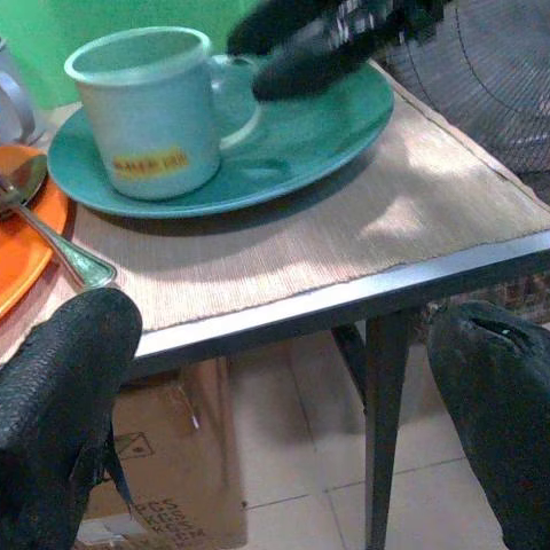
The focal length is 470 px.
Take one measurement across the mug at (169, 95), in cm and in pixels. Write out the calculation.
Real size ~ 10.2 cm
Edges: (143, 29), (205, 183)
Size in pixels = sqrt((205 - 143)**2 + (183 - 29)**2) = 166 px
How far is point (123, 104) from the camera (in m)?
0.239
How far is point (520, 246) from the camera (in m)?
0.217
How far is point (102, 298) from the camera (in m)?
0.089
